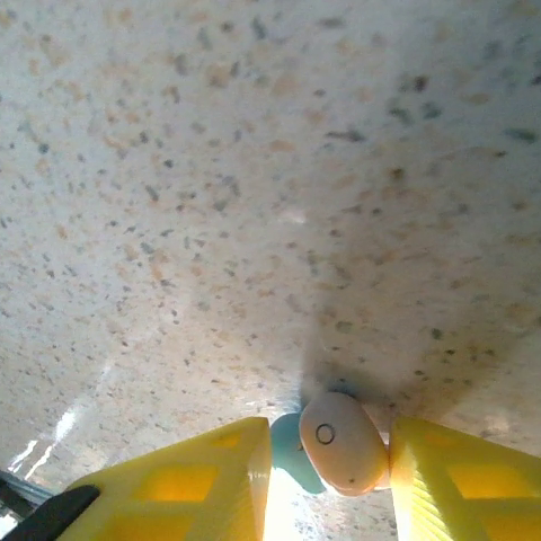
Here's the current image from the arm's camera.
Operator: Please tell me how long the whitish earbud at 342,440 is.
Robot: 0.022 m
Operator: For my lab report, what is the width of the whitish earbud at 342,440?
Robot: 0.015 m
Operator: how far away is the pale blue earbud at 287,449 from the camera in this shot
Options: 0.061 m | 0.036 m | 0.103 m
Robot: 0.103 m
